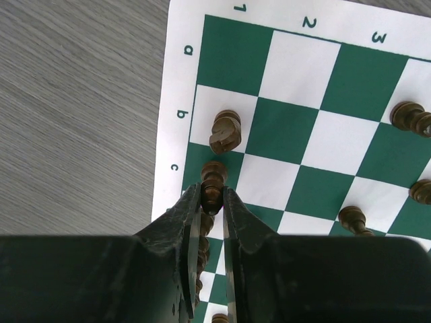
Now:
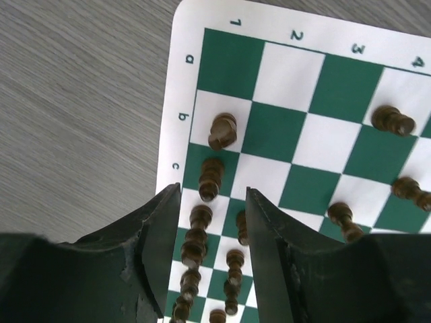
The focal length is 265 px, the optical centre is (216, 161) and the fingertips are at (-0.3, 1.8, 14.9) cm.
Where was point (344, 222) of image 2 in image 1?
[357, 228]
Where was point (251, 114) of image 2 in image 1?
[257, 111]
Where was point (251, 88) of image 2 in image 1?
[257, 82]
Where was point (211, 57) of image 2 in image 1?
[212, 48]
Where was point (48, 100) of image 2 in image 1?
[34, 96]
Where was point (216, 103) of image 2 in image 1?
[218, 99]
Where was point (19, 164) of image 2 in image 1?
[8, 165]
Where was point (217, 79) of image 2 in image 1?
[219, 73]
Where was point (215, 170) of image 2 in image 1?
[218, 174]
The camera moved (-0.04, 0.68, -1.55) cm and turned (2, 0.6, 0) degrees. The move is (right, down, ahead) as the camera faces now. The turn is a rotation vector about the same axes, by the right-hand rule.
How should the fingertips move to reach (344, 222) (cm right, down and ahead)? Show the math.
Same point in image 1: (357, 228)
Lens distortion: small
With the camera's turn undone = (357, 228) rotated by (-2, -0.6, 0) degrees = (355, 238)
Parallax in y = 238 - 222 = 16 px
Pixels from centre = 238 - 161 = 77 px
Depth = (focal length × move down - pixels from centre × move ahead) / parallax = (265 × 0.68 - 77 × (-1.55)) / 16 = (180.2 - (-119.35)) / 16 = 299.55 / 16 = 18.7 cm
Right of the camera = (x - centre x) × depth / focal length = (344 - 216) × 18.7 / 265 = 9.0 cm
Down from the camera = (y - centre y) × depth / focal length = (222 - 161) × 18.7 / 265 = 4.3 cm
Offset = (right, down, depth) - fingertips = (9.0, 4.3, 18.7) - (-0.3, 1.8, 14.9) = (9.3, 2.5, 3.8) cm
Would the fingertips close on that exact spot? no
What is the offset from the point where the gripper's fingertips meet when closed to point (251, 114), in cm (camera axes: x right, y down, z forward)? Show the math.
Same point in image 1: (257, 111)
Lens distortion: small
With the camera's turn undone = (257, 111) rotated by (-2, -0.6, 0) degrees = (254, 121)
Parallax in y = 121 - 114 = 7 px, too small to triangulate
Estimated depth ≈ 17.5 cm
Right of the camera = (x - centre x) × depth / focal length = (251 - 216) × 17.5 / 265 = 2.3 cm
Down from the camera = (y - centre y) × depth / focal length = (114 - 161) × 17.5 / 265 = -3.1 cm
Offset = (right, down, depth) - fingertips = (2.3, -3.1, 17.5) - (-0.3, 1.8, 14.9) = (2.6, -4.9, 2.6) cm
Would the fingertips close on that exact spot? no
